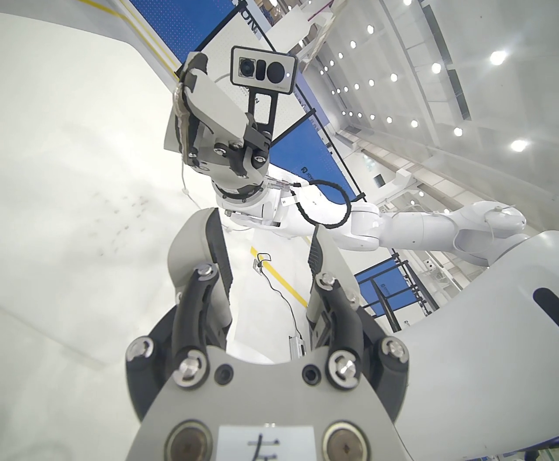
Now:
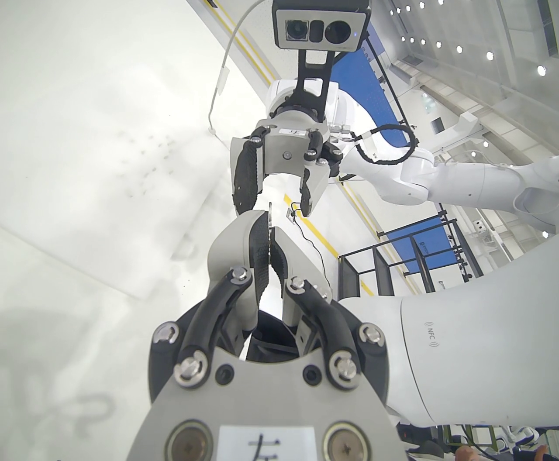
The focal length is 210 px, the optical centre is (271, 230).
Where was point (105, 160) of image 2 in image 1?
[79, 219]
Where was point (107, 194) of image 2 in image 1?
[78, 253]
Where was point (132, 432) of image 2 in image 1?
out of view
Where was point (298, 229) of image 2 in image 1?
[265, 280]
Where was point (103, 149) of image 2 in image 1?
[77, 208]
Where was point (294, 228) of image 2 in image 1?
[262, 279]
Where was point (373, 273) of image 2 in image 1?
hidden
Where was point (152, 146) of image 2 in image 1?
[126, 205]
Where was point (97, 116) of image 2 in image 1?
[74, 178]
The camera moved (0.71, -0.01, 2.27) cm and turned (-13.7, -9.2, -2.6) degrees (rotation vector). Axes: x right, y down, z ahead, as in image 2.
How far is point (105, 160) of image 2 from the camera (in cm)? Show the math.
In image 1: (79, 219)
Lens distortion: too large to triangulate
Estimated depth ≈ 21.9 cm
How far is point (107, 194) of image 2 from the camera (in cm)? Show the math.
In image 1: (78, 253)
Lens distortion: too large to triangulate
Estimated depth ≈ 21.0 cm
